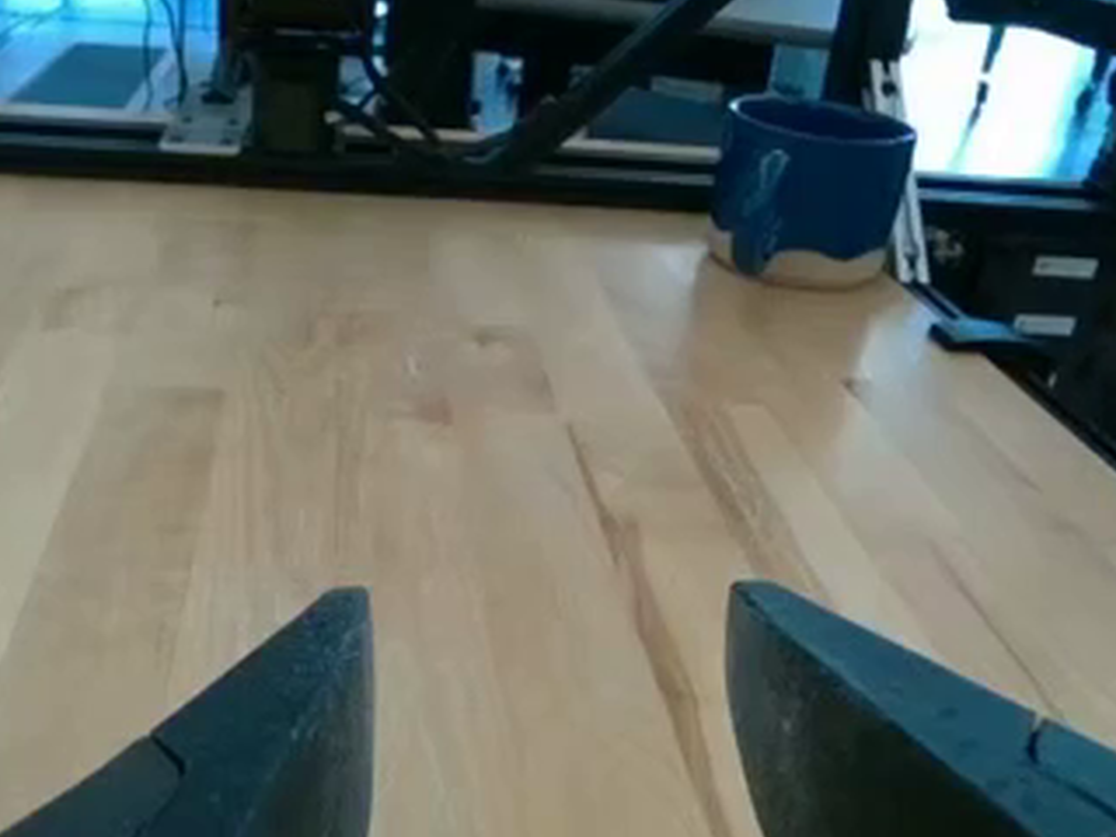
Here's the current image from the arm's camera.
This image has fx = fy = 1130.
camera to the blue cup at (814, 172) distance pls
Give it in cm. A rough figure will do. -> It's 60 cm away.
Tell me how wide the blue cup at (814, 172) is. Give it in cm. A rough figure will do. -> About 10 cm across.
